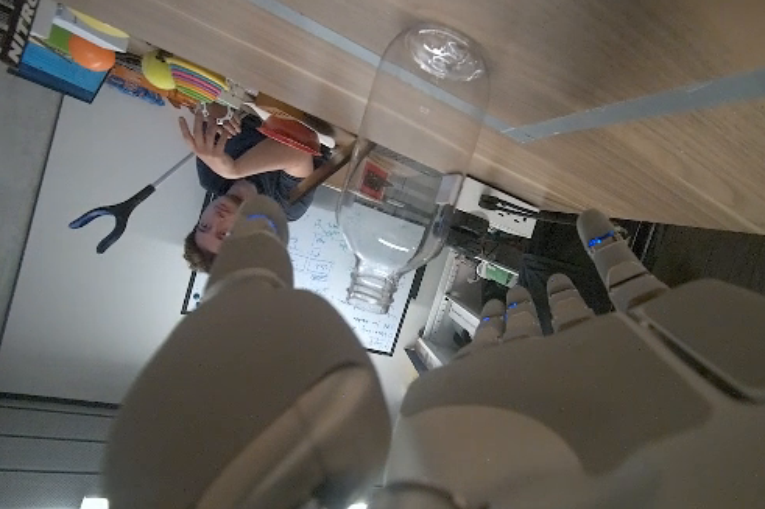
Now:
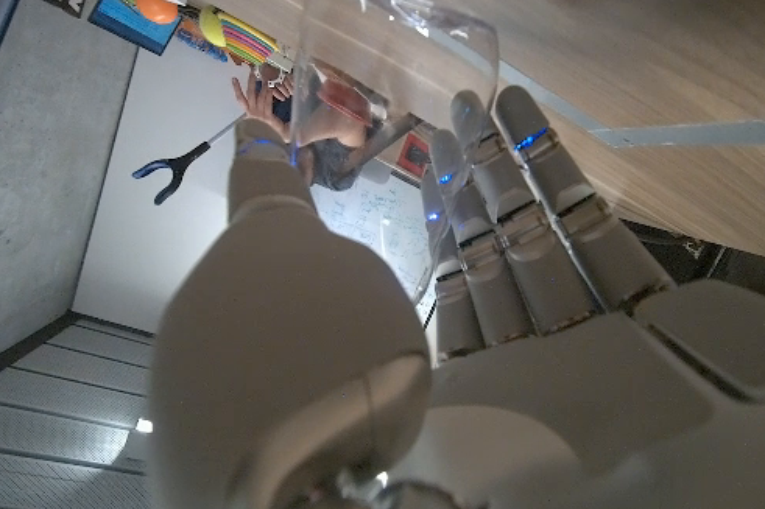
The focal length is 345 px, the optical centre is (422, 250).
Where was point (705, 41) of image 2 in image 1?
[546, 58]
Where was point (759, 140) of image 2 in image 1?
[604, 123]
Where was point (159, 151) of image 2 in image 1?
[92, 202]
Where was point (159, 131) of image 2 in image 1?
[92, 179]
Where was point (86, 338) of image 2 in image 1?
[11, 419]
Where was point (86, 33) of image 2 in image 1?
[2, 85]
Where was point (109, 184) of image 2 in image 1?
[33, 243]
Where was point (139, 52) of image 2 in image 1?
[64, 100]
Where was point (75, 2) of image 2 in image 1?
[14, 53]
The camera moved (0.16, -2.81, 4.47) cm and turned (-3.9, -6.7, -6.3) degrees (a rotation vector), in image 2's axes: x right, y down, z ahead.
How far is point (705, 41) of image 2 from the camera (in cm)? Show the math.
Same point in image 1: (546, 58)
Lens distortion: small, but non-square pixels can throw off triangulation
Depth ~ 10.2 cm
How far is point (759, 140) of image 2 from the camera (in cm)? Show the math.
Same point in image 1: (604, 123)
Lens distortion: small, but non-square pixels can throw off triangulation
Depth ~ 13.8 cm
